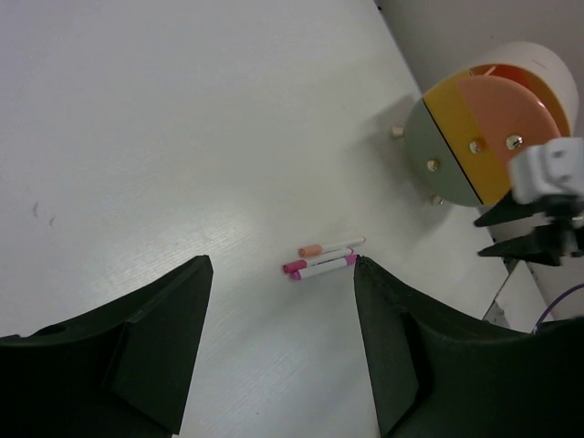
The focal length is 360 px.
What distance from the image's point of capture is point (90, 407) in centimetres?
6.5

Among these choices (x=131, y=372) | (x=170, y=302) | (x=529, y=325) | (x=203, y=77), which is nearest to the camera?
(x=131, y=372)

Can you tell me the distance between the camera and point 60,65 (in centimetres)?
36.6

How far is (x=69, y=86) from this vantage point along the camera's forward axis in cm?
36.5

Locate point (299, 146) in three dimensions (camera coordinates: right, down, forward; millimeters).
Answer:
(6, -108, 532)

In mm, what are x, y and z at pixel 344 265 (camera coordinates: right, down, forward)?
(70, 67, 515)

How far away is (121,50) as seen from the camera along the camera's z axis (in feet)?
1.34

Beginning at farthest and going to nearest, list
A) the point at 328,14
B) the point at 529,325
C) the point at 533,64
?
the point at 529,325 > the point at 328,14 > the point at 533,64

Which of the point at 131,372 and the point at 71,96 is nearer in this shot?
the point at 131,372

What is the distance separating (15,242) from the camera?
1.004 feet

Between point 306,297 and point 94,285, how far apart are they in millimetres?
246

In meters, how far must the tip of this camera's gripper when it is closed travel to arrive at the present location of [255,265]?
0.29

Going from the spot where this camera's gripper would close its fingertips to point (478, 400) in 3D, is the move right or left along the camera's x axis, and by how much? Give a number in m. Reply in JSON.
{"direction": "right", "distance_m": 0.035}

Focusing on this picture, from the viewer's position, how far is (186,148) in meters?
0.42

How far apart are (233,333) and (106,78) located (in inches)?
12.36

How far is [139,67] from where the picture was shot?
0.41 m

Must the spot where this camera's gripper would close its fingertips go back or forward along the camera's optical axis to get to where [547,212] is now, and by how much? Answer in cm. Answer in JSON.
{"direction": "forward", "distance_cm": 13.1}

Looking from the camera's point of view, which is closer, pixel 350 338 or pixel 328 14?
pixel 350 338

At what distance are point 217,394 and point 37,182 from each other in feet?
0.89

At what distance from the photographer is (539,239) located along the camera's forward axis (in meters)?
0.31

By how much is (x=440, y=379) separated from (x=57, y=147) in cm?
39.4

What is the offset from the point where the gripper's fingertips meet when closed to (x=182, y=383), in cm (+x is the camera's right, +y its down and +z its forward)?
(-3.0, 3.4, -3.5)

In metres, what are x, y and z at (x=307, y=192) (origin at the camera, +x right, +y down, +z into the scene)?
(0.017, -0.038, 0.516)

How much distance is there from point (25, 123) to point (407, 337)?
0.40 meters

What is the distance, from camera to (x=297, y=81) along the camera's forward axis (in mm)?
567

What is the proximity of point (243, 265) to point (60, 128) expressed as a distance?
0.777 ft

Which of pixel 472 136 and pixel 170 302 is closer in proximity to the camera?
pixel 170 302
